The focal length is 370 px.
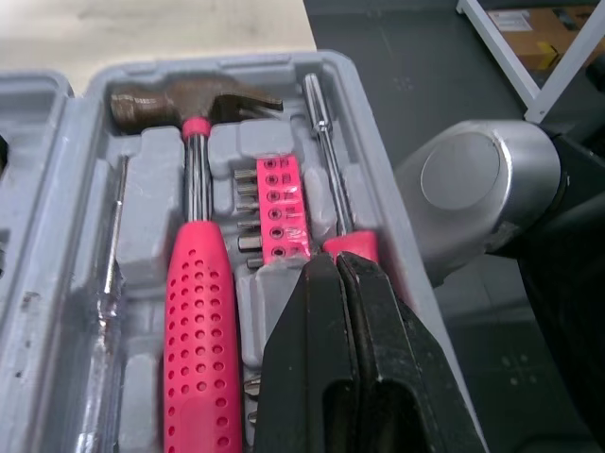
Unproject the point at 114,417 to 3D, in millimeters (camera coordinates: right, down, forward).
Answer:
(-50, 50, 96)

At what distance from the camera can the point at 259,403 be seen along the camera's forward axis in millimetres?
56

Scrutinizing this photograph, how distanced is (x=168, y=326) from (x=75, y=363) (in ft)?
0.085

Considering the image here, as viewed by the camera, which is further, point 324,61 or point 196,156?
point 324,61

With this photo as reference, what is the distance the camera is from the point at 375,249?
0.125 m

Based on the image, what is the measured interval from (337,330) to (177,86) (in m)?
0.136

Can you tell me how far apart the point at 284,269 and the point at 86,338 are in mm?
60

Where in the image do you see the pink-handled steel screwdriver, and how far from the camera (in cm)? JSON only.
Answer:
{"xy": [326, 150], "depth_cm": 15.1}

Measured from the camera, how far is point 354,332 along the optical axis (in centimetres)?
6.6

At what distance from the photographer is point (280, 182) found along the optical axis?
133 millimetres

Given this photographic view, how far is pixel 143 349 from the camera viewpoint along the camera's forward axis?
107 mm

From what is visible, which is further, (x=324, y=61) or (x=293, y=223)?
(x=324, y=61)

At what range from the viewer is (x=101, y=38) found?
0.200m

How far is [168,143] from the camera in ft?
0.469

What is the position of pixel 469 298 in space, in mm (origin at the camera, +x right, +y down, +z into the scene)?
(365, 158, 826)

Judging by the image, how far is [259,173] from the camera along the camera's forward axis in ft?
0.445

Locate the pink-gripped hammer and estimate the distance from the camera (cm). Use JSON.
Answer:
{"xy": [194, 311], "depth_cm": 10.7}

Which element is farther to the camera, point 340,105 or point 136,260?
point 340,105

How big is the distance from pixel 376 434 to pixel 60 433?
0.081 meters
